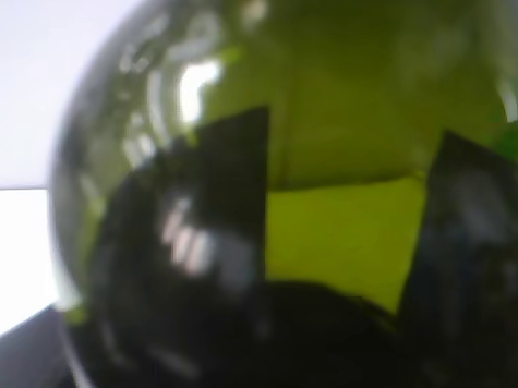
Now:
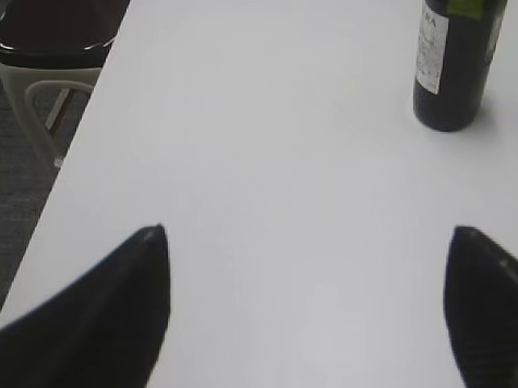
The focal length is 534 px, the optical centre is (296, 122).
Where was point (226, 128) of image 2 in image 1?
out of view
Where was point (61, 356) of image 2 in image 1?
on the gripper
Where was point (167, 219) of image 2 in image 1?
out of view
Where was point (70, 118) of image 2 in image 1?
out of view
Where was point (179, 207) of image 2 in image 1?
out of view
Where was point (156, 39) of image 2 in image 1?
out of view
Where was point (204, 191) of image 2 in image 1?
out of view
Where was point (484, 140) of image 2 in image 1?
out of view
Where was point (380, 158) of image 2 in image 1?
out of view
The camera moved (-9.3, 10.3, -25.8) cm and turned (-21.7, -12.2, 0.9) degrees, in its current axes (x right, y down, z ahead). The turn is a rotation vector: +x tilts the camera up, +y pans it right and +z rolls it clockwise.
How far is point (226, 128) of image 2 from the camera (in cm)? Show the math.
In image 1: out of view, so can't triangulate
Depth by eye ≈ 53.5 cm
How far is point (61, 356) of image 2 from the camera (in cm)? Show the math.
In image 1: it moves with the camera, so can't triangulate
Depth by eye ≈ 7.1 cm
